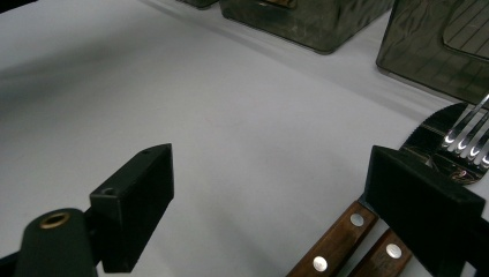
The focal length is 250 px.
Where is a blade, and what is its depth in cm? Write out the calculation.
Position in the image: (424, 140)
Endpoints: (426, 120), (444, 135)
Apparent size = √((444 − 426)² + (135 − 120)²) = 23 px
Real size ≈ 1.3 cm
Depth = focal length × real size / apparent size = 250 × 1.3 / 23 = 14.1 cm
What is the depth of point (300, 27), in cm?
21.7
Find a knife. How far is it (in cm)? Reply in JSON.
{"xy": [321, 262], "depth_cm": 10.8}
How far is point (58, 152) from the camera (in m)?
0.188
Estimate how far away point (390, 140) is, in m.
0.152
